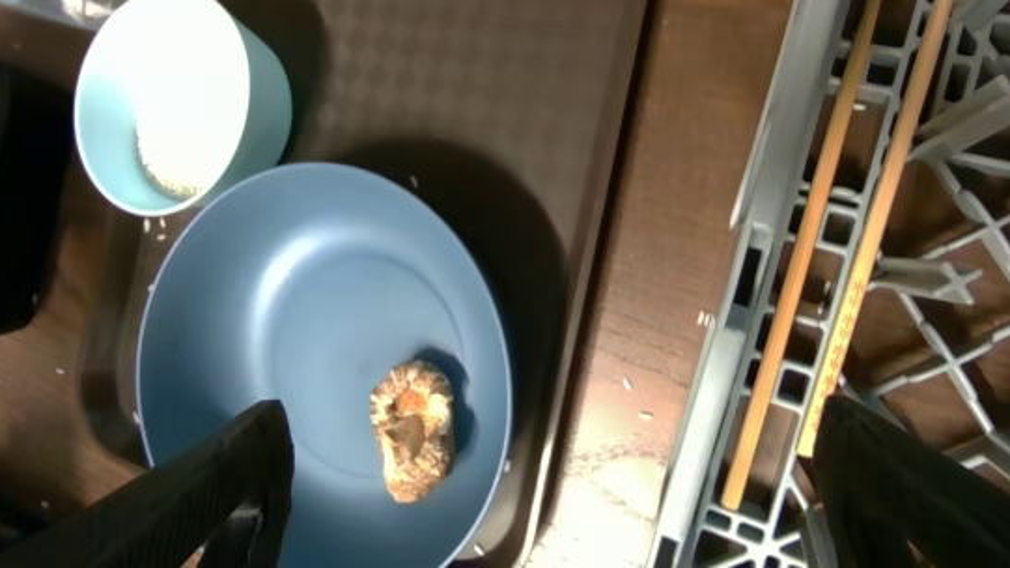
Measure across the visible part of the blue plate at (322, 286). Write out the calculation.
Physical span ≈ 18.6 cm
Edges: (137, 366), (508, 366)
Span in pixels = 508 − 137 = 371 px
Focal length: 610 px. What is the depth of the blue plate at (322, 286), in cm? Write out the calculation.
Distance from the camera = focal length × physical span ÷ span in pixels = 610 × 18.6 ÷ 371 = 30.6 cm
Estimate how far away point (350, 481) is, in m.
0.314
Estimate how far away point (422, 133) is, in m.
0.316
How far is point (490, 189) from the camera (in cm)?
30.4
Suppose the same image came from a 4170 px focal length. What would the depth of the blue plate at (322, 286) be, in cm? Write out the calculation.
Distance from the camera = focal length × physical span ÷ span in pixels = 4170 × 18.6 ÷ 371 = 209.1 cm
